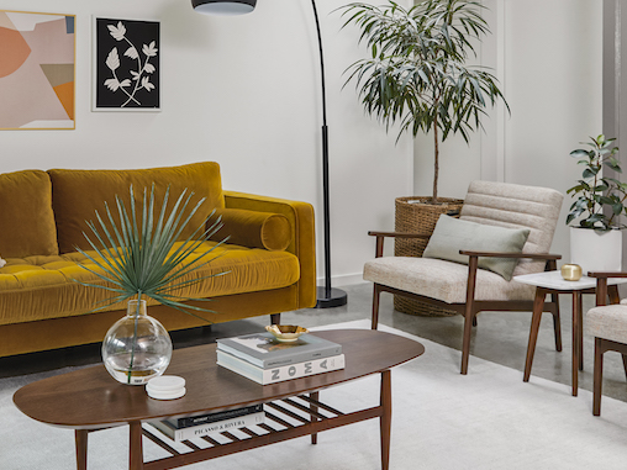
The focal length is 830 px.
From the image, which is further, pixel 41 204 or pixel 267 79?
pixel 267 79

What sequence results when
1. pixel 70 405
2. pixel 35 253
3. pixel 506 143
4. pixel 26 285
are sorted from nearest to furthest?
pixel 70 405 < pixel 26 285 < pixel 35 253 < pixel 506 143

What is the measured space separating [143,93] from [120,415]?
306cm

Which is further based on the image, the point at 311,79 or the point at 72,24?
the point at 311,79

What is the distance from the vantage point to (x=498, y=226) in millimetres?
4287

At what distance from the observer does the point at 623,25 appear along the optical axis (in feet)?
15.5

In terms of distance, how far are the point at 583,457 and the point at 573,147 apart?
3.54m

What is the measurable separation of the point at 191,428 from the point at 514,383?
190cm

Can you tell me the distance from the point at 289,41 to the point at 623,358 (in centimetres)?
293

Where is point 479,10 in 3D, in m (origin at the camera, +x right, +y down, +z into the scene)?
(1.30, -1.76, 6.50)

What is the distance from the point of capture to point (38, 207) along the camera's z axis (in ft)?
13.6

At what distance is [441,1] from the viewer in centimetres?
521

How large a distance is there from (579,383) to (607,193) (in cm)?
143

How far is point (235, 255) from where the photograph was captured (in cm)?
416

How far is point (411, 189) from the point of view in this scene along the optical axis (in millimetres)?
6194

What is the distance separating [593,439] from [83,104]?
10.4ft

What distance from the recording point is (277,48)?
17.7 feet

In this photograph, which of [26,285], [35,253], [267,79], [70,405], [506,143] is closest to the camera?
[70,405]

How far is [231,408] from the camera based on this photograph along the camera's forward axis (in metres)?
2.33

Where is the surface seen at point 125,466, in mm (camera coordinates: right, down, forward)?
(-625, 767, 2742)

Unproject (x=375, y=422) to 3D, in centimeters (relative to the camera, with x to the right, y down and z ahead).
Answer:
(23, 71, 322)

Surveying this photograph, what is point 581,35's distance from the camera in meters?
5.97
